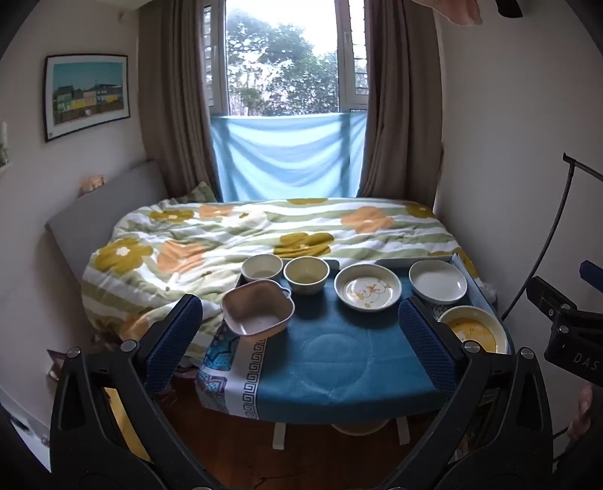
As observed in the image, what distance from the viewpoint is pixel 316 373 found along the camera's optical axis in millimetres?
391

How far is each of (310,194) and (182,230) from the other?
3.183 ft

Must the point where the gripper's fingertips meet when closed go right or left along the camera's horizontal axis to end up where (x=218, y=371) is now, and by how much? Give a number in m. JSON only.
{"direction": "left", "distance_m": 0.173}

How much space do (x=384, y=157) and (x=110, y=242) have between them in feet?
5.87

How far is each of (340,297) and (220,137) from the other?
1.55 metres

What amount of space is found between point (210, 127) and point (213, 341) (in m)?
1.56

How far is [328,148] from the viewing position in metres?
1.63

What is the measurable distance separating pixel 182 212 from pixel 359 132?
1.38 meters

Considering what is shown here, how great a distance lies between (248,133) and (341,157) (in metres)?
0.73

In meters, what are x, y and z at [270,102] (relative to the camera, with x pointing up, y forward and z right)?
(0.997, 1.574, -0.245)

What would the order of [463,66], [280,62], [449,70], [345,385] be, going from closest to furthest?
[345,385] → [463,66] → [449,70] → [280,62]

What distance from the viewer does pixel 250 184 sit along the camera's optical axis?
5.642ft

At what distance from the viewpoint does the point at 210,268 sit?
98.4 cm

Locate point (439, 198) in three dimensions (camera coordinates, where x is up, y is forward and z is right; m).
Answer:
(0.239, 1.441, 0.990)

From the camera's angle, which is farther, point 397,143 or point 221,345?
point 397,143

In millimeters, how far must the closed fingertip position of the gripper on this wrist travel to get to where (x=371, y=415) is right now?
388

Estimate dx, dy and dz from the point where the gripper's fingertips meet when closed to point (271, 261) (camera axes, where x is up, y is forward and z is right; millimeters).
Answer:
(-53, 549, -89)

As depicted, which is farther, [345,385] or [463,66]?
[463,66]

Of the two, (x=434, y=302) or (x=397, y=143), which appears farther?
(x=397, y=143)

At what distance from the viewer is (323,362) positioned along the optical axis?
16.32 inches

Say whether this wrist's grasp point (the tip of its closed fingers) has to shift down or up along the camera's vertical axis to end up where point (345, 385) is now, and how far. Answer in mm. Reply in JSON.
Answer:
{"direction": "down", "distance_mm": 257}

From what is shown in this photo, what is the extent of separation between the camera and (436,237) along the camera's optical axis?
44.91 inches

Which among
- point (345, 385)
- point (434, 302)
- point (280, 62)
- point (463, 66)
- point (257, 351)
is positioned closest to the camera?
point (345, 385)

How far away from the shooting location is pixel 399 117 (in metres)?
1.37

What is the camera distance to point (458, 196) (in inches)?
46.62

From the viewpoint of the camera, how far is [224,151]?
1635 millimetres

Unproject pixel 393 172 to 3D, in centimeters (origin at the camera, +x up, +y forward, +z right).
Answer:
(43.0, 153.8, 66.3)
